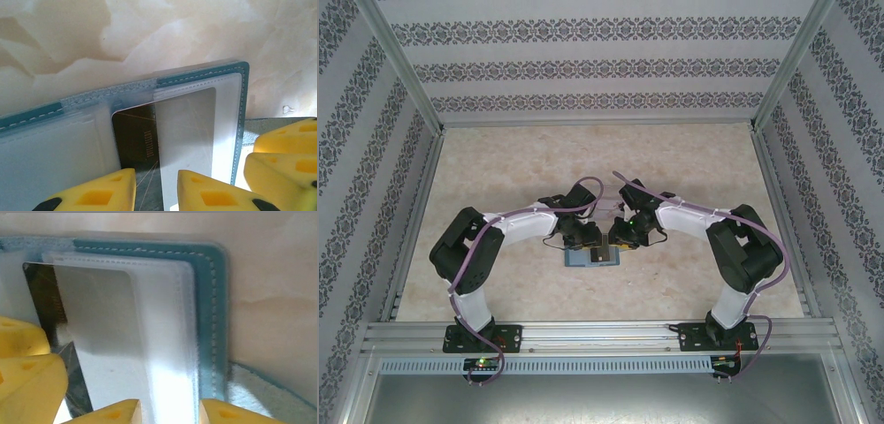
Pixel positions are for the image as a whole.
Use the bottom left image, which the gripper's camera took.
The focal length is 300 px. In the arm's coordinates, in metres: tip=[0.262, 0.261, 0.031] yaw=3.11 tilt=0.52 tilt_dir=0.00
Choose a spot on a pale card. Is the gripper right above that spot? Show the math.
Pale card: at (97, 320)
Going straight down, the gripper lands at: (191, 384)
Offset right in the image ~ -0.038 m
Offset up in the image ~ 0.017 m
Image right, in the arm's axes = (cos(yaw), sin(yaw)) = (cos(3.11), sin(3.11)) = (-1.000, 0.032)
Image up, in the arm's axes = (-sin(yaw), cos(yaw)) = (-0.032, -1.000)
Move = offset right * image right + offset up * image up = -0.038 * (-1.000, 0.032) + 0.017 * (-0.032, -1.000) = (0.037, -0.018) m
Goal = tip + move = (0.262, 0.261) + (0.037, -0.018) = (0.299, 0.243) m
Distance to move = sqrt(0.037**2 + (-0.018)**2) = 0.041 m
Lined up (within 0.02 m)? 0.041 >= 0.02, so no
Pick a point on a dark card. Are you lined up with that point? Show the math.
Dark card: at (41, 294)
Going straight down, the gripper lands at: (191, 384)
Offset right in the image ~ -0.065 m
Offset up in the image ~ 0.023 m
Image right, in the arm's axes = (cos(yaw), sin(yaw)) = (cos(3.11), sin(3.11)) = (-1.000, 0.032)
Image up, in the arm's axes = (-sin(yaw), cos(yaw)) = (-0.032, -1.000)
Move = offset right * image right + offset up * image up = -0.065 * (-1.000, 0.032) + 0.023 * (-0.032, -1.000) = (0.064, -0.025) m
Goal = tip + move = (0.262, 0.261) + (0.064, -0.025) = (0.326, 0.236) m
Distance to move = sqrt(0.064**2 + (-0.025)**2) = 0.069 m
Lined up (within 0.02 m)? 0.069 >= 0.02, so no
